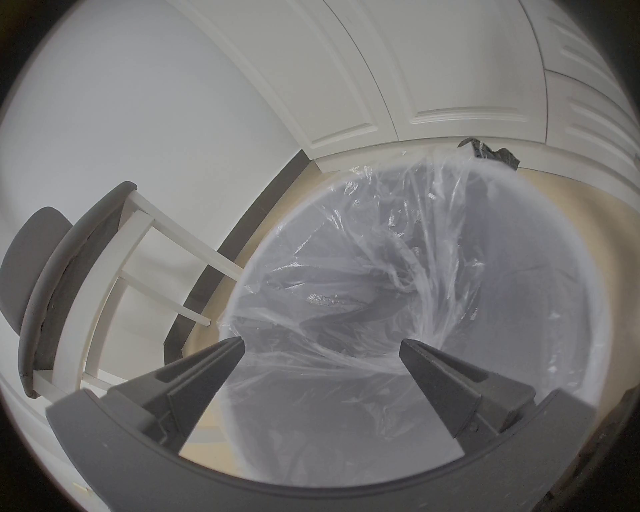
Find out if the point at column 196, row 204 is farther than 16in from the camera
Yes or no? yes
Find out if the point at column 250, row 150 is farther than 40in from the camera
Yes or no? no
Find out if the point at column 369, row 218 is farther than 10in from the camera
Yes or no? no
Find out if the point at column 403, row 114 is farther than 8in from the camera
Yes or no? yes
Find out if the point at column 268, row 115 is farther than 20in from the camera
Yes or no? yes
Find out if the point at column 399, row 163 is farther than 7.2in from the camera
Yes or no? no
